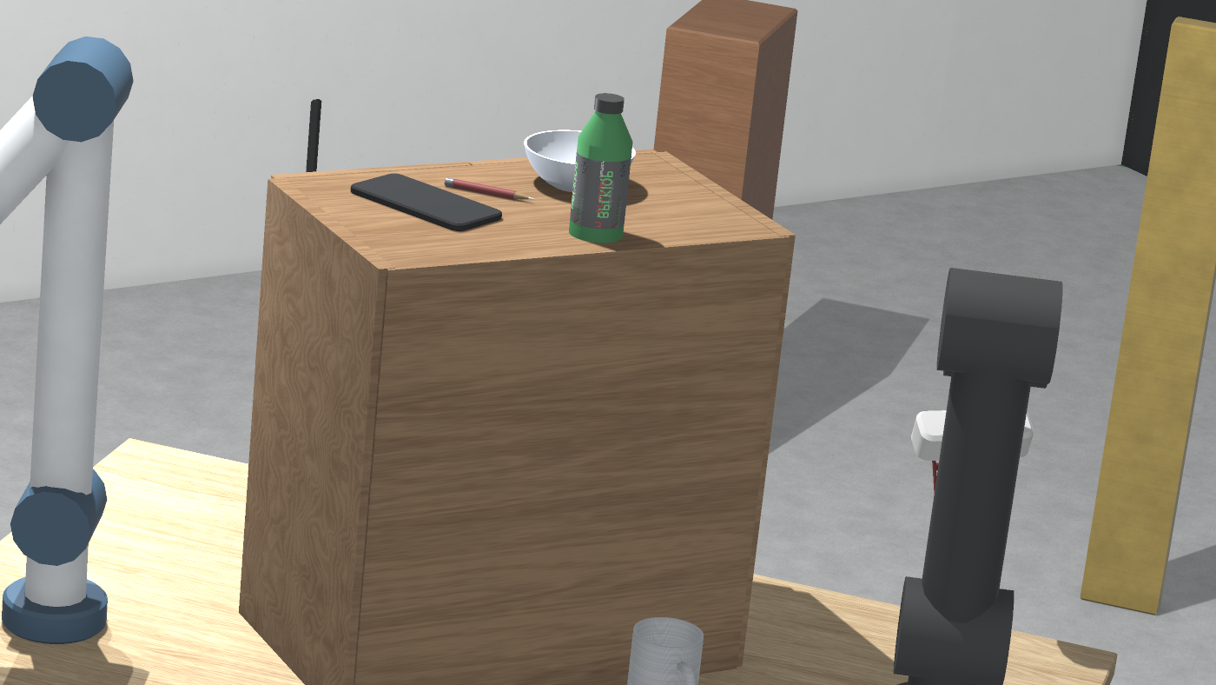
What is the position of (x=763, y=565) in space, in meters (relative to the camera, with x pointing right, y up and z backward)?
(0.258, -0.371, -5.857)

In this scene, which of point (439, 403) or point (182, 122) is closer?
point (439, 403)

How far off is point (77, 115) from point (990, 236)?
4.271 metres

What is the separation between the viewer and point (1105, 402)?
6733 mm

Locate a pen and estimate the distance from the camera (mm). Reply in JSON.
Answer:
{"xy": [485, 189], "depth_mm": 3728}

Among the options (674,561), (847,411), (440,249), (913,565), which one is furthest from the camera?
(847,411)

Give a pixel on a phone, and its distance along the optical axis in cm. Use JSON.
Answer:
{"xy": [426, 202], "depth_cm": 366.3}

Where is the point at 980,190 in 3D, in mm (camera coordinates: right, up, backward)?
(836, 341, -7907)

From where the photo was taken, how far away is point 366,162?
7.009 metres

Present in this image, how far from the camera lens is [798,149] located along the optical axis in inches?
300.47

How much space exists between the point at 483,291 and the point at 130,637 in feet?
1.956

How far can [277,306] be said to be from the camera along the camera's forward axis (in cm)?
371.4

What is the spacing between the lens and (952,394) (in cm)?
360.2

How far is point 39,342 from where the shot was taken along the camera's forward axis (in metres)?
3.684

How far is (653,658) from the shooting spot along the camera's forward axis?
12.016ft

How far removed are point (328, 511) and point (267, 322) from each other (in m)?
0.234

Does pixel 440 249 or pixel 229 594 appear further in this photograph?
pixel 229 594

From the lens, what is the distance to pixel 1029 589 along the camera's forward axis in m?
5.872

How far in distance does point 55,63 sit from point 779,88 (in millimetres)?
2639
